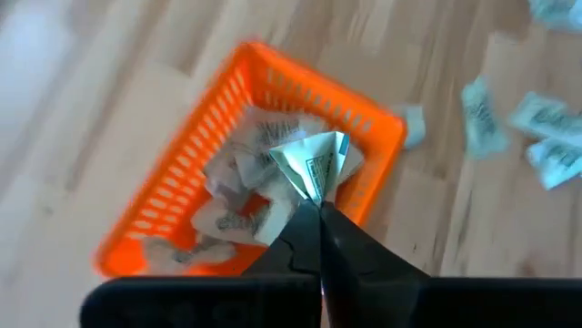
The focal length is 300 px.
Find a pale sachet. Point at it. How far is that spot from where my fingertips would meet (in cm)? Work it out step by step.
Where the fingertips would meet: at (320, 218), depth ≈ 11.0 cm
Pale sachet: at (487, 141), depth ≈ 23.4 cm
Ahead = object depth − fingertip depth = 23.4 − 11.0 = 12.4 cm
Right of the fingertips ≈ 14.6 cm
Down from the fingertips ≈ -3.9 cm
Total distance = √(ahead² + right² + down²) = √(12.4² + 14.6² + (-3.9)²) = 19.5 cm
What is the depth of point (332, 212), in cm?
9.6
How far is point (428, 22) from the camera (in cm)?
25.6
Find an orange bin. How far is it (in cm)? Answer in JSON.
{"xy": [261, 80], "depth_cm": 19.9}
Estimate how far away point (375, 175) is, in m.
0.17
